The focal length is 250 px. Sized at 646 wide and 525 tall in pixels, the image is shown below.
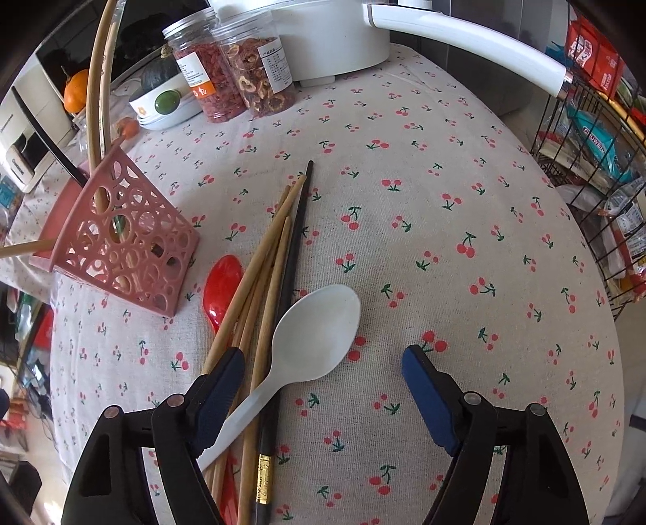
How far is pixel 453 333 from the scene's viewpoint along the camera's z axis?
0.12 meters

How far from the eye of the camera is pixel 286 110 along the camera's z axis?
0.21 metres

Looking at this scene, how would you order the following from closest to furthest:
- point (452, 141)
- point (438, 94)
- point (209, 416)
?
point (209, 416) < point (452, 141) < point (438, 94)

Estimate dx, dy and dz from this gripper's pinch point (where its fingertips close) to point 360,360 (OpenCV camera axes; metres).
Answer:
(0.017, 0.002, -0.008)

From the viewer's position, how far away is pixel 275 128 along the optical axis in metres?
0.20

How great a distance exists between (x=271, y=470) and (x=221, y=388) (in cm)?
6.2

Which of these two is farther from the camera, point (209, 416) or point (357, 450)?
point (357, 450)

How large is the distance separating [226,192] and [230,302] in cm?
9.8

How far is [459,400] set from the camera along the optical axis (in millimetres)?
70

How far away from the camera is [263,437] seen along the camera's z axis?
0.355ft

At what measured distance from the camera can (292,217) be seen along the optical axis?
15.9 cm

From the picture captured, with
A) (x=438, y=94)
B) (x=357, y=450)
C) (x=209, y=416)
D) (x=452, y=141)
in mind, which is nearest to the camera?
(x=209, y=416)

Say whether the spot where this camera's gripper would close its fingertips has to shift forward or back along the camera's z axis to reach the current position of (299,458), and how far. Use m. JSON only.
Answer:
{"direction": "back", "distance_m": 0.023}

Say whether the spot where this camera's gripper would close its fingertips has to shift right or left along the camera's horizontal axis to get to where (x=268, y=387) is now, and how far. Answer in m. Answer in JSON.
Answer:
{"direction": "left", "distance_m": 0.030}

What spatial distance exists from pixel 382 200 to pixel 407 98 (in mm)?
154

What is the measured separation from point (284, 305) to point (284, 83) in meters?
0.22

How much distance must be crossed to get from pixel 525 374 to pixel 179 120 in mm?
436

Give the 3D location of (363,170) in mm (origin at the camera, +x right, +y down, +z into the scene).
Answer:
(28, -83, 167)

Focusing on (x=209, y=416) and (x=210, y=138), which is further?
(x=210, y=138)

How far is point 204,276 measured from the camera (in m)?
0.15

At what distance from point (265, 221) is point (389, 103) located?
178 mm

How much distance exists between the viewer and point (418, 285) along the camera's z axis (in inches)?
5.15

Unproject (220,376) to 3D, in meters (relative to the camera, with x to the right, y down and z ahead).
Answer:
(-0.040, 0.036, 0.086)

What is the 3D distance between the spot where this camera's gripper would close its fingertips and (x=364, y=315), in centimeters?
2.8

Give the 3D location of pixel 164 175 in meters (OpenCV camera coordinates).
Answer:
(-0.172, -0.118, 0.208)

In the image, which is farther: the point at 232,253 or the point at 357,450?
the point at 232,253

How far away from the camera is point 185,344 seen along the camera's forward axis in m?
0.14
